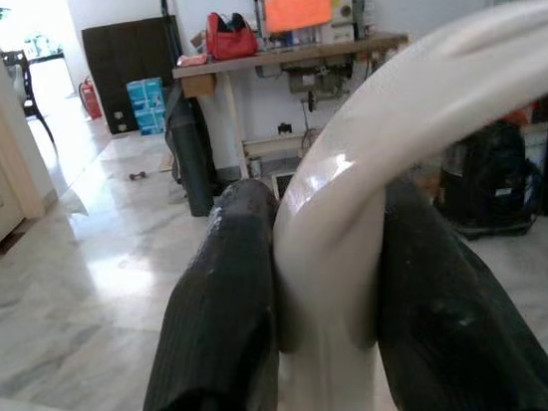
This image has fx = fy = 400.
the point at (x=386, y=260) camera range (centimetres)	6.6
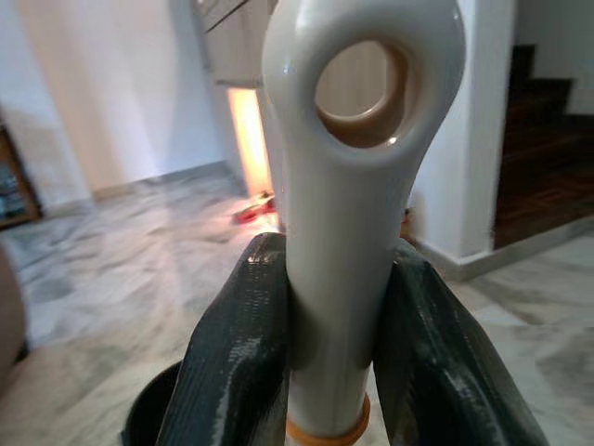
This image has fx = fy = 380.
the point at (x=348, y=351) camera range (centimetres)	7.8
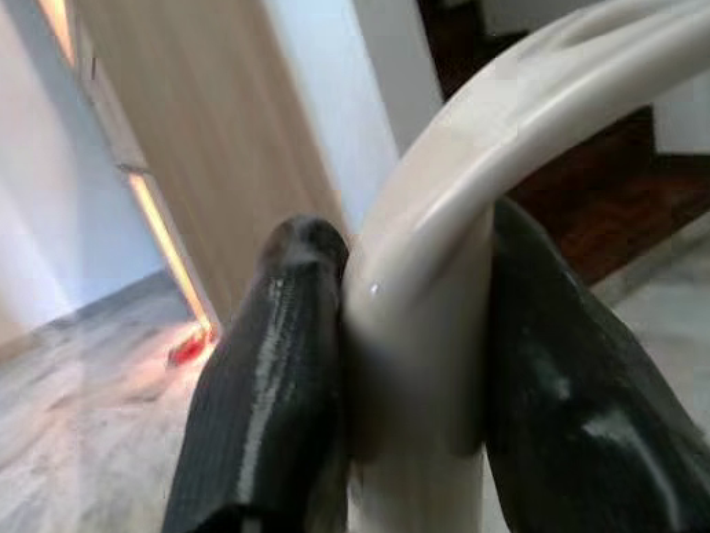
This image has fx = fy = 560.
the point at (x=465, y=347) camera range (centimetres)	6.7
